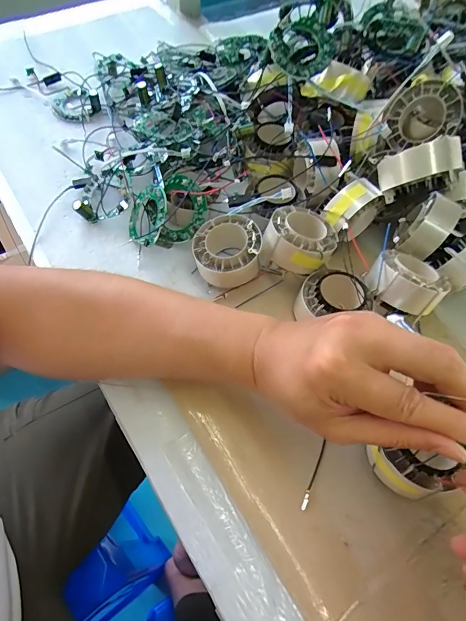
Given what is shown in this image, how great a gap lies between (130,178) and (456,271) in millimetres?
346

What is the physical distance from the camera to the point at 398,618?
0.249 m

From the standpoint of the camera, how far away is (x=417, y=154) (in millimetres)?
357

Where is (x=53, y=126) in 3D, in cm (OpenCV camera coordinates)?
(-23.7, -23.7, 48.4)

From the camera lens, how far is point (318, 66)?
0.424m

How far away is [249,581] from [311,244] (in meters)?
0.281

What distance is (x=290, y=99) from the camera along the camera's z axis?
17.77 inches

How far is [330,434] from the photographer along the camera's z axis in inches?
9.10

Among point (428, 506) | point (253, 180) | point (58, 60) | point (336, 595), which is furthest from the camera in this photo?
point (58, 60)

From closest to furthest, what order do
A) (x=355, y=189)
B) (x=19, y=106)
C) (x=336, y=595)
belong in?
(x=336, y=595) → (x=355, y=189) → (x=19, y=106)

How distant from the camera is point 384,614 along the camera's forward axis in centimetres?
25.0

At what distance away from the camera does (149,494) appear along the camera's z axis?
0.942 metres

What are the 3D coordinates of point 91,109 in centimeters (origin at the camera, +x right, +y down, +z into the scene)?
(-18.7, -25.9, 49.0)

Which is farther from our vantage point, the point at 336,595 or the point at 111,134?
the point at 111,134

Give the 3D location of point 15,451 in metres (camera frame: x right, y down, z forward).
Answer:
(-0.272, 0.177, 0.414)

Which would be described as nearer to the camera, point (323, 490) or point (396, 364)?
point (396, 364)

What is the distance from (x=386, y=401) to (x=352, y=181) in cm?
25.0

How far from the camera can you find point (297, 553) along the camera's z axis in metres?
0.263

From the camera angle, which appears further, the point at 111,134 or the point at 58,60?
the point at 58,60

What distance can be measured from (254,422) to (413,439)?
5.20 inches

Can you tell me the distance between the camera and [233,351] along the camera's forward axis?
0.257m

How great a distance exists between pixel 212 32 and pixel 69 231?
1.455ft

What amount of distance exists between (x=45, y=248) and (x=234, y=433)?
27.9 cm
